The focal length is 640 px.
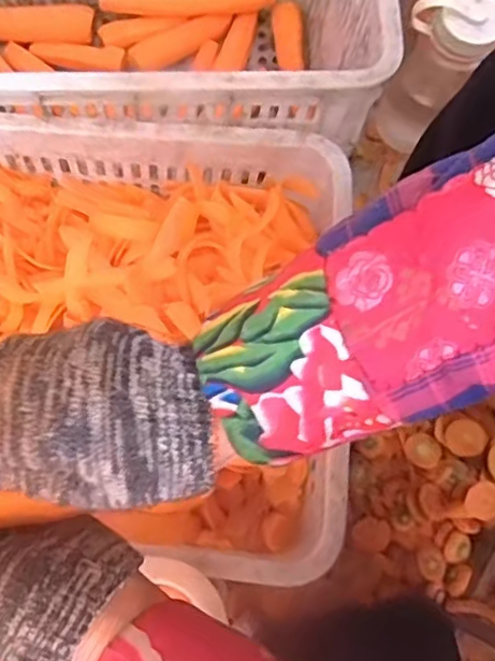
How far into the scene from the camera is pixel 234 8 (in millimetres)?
831

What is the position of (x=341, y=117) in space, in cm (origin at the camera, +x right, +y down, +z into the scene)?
(8.2, -18.9, 58.6)

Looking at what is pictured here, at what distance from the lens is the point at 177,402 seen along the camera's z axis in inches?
10.62

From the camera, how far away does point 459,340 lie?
0.832ft

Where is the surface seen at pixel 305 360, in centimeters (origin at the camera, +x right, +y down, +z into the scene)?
(2.2, 1.2, 26.2)

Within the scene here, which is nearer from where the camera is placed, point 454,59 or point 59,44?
point 454,59

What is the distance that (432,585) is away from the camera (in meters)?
0.695

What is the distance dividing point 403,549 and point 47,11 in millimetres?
779

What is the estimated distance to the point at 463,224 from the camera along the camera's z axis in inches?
9.89

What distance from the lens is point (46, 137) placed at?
20.80 inches

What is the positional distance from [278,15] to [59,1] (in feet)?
0.954

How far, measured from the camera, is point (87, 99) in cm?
52.7

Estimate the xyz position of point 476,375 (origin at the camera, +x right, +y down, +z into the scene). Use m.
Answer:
(0.089, 0.018, 0.268)

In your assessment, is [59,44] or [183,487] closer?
[183,487]

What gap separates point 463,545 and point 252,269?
0.394 meters

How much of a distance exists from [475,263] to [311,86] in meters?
0.328

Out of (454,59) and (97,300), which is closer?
(97,300)

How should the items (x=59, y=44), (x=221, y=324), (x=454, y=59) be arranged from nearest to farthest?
(x=221, y=324) < (x=454, y=59) < (x=59, y=44)

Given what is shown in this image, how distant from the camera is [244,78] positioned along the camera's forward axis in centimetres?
52.0

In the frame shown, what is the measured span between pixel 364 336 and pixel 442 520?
51.6 centimetres

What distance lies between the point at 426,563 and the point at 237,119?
1.605ft

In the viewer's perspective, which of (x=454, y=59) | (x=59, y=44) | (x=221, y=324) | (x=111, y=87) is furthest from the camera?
(x=59, y=44)

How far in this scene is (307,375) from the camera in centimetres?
26.3
